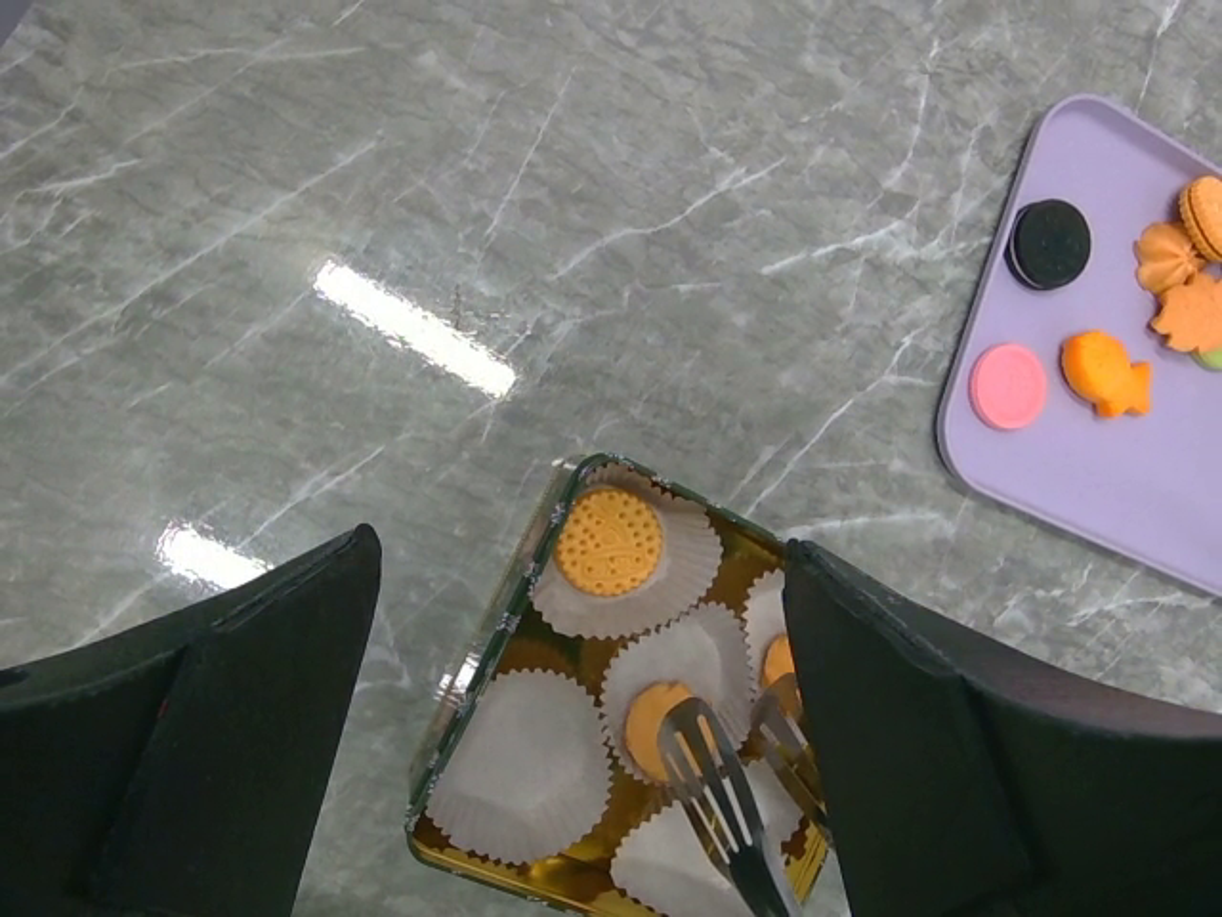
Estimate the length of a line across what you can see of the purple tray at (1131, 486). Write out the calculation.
Actual size ≈ 23.5 cm
Edges: (1079, 96), (1079, 533)
Size in the image = 533 - 96 = 437 px
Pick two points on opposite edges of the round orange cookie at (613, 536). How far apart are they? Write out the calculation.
Actual size ≈ 4.7 cm
Edges: (594, 595), (628, 494)
Size in the image = sqrt((628 - 594)^2 + (595 - 494)^2) = 107 px
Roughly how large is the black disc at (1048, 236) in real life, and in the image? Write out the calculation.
Actual size ≈ 4.5 cm
Edges: (1048, 201), (1048, 289)
Size in the image = 289 - 201 = 88 px
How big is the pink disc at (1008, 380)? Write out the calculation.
Actual size ≈ 4.4 cm
Edges: (1008, 344), (1008, 428)
Size in the image = 428 - 344 = 84 px
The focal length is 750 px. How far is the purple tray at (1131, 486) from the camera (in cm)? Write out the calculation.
Distance = focal length * actual size / size in the image = 750 * 23.5 / 437 = 40.3 cm
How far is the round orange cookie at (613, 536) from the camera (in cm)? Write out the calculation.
Distance = focal length * actual size / size in the image = 750 * 4.7 / 107 = 32.9 cm
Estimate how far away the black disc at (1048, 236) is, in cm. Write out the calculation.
Distance = focal length * actual size / size in the image = 750 * 4.5 / 88 = 38.4 cm
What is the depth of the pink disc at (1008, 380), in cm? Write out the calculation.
Distance = focal length * actual size / size in the image = 750 * 4.4 / 84 = 39.3 cm
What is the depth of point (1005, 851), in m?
0.07
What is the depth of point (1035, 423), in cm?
39.7
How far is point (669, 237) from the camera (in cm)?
35.0
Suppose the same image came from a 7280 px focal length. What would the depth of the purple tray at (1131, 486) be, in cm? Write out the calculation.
Distance = focal length * actual size / size in the image = 7280 * 23.5 / 437 = 391.5 cm
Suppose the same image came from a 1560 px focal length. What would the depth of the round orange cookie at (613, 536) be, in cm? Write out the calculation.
Distance = focal length * actual size / size in the image = 1560 * 4.7 / 107 = 68.5 cm
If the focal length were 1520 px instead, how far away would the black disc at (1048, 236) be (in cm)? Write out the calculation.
Distance = focal length * actual size / size in the image = 1520 * 4.5 / 88 = 77.7 cm
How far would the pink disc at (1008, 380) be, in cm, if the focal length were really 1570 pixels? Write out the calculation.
Distance = focal length * actual size / size in the image = 1570 * 4.4 / 84 = 82.2 cm
